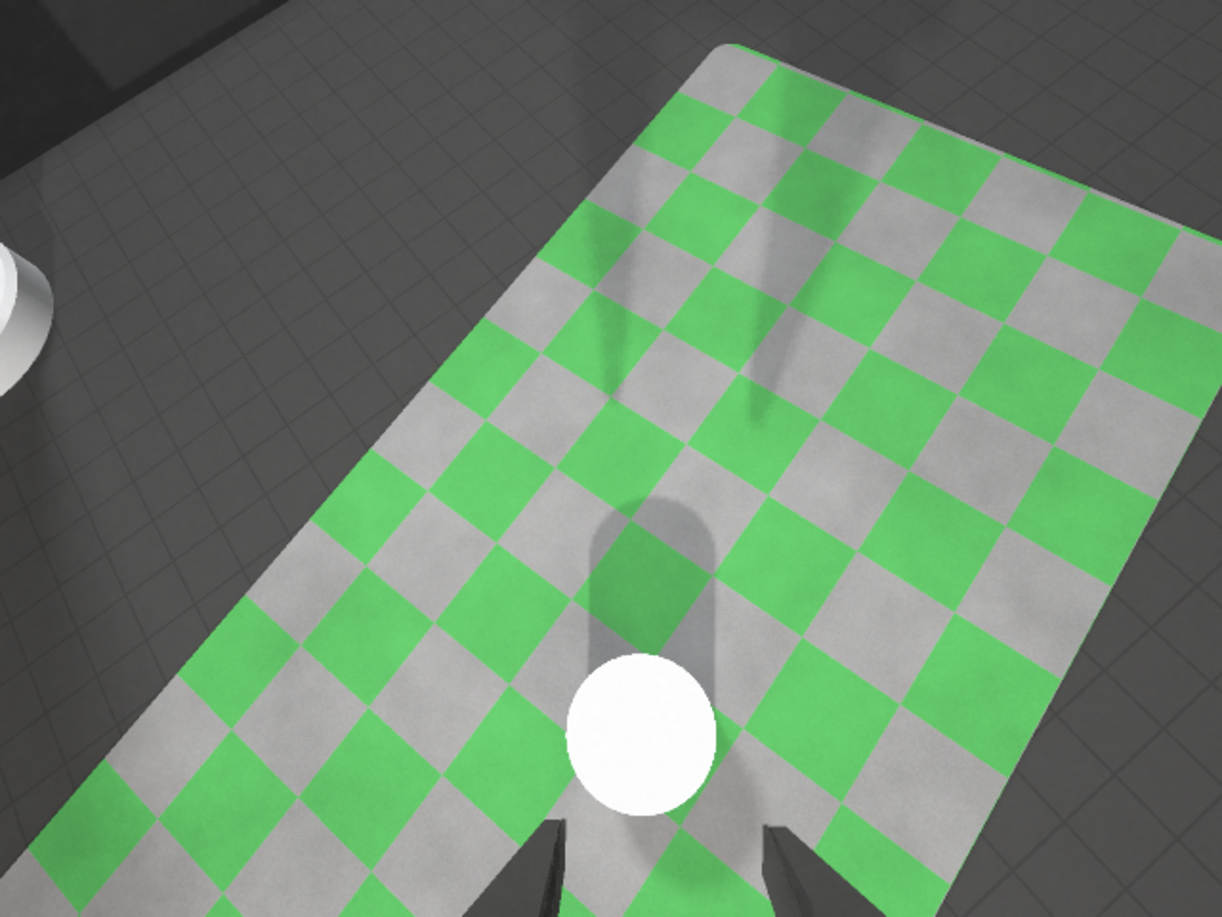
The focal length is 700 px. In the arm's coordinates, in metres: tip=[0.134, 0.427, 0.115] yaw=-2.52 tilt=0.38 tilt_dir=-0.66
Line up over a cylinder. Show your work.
Cylinder: at (640, 734)
Going straight down, the gripper lands at: (677, 801)
Error right in the image ≈ -0.009 m
Error up in the image ≈ 0.020 m
Image right, in the arm's axes = (cos(yaw), sin(yaw)) = (cos(-2.52), sin(-2.52)) = (-0.813, -0.582)
Image up, in the arm's axes = (-sin(yaw), cos(yaw)) = (0.582, -0.813)
Move = error right * image right + error up * image up = -0.009 * (-0.813, -0.582) + 0.020 * (0.582, -0.813) = (0.019, -0.011) m
Target = tip + move = (0.134, 0.427) + (0.019, -0.011) = (0.153, 0.416) m
Length of the move = sqrt(0.019^2 + (-0.011)^2) = 0.022 m
Lined up before moving (within 0.02 m)? 0.022 >= 0.02, so no
